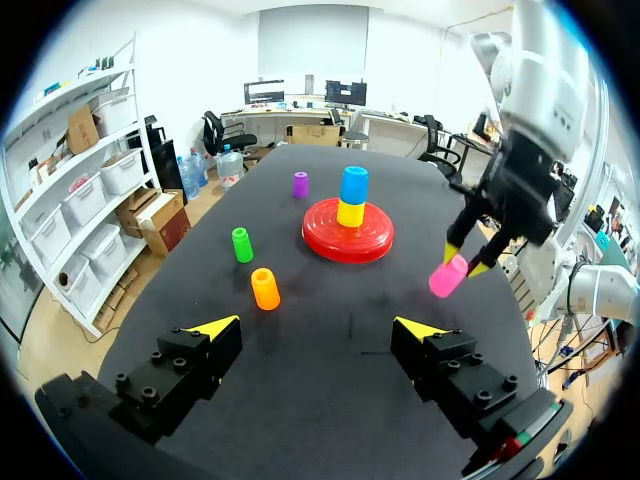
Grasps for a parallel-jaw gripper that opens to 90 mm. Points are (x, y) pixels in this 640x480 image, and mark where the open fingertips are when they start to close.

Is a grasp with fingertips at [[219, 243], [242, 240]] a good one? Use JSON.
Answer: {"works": false, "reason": "finger_hits_object"}

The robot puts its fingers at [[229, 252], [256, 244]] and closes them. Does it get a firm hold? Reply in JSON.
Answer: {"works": true}

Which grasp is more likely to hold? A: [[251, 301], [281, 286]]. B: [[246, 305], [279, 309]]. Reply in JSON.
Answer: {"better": "A", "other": "slips"}

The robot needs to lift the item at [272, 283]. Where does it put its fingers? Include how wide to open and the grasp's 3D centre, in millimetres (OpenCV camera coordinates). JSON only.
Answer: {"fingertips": [[247, 298], [284, 288]], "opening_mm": 51, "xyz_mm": [-77, 62, 257]}

